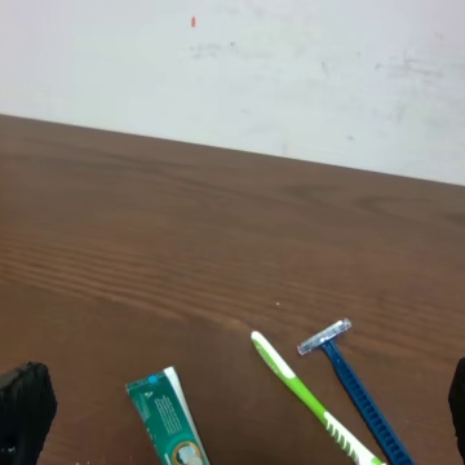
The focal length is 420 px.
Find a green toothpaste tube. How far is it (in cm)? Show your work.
Pixel: (156, 394)
Edge pixels: (148, 432), (189, 415)
Apparent span = √((189 - 148)² + (432 - 415)²) = 44 px
True span ≈ 2.6 cm
Distance = focal length · true span / apparent span = 420 · 2.6 / 44 = 24.8 cm
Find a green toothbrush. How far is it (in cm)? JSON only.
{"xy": [351, 446], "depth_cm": 24.5}
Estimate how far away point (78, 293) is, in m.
0.347
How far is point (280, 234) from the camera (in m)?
0.447
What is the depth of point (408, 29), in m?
0.496
